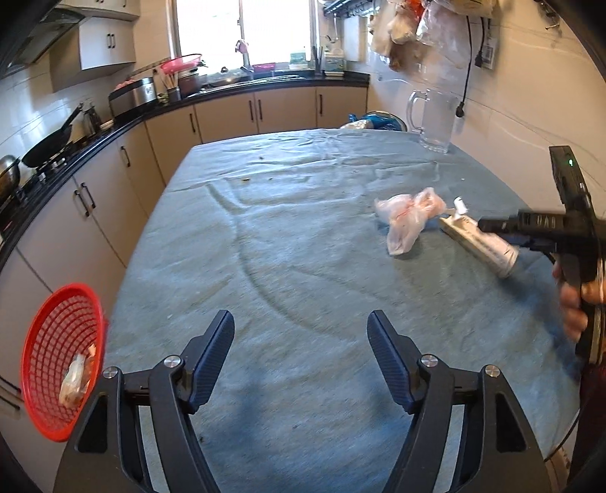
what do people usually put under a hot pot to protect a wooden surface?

A trivet or heat mat

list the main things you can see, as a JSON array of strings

["cloth-covered table", "crumpled plastic bag", "long pale box", "clear mug", "red basket", "frying pan", "kitchen cabinets", "window", "faucet", "black handheld device", "gripper fingers"]

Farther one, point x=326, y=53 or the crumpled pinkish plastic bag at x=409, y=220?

Point x=326, y=53.

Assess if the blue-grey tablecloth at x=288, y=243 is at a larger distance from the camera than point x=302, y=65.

No.

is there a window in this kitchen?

Yes, there's a window behind the sink.

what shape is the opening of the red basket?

Round

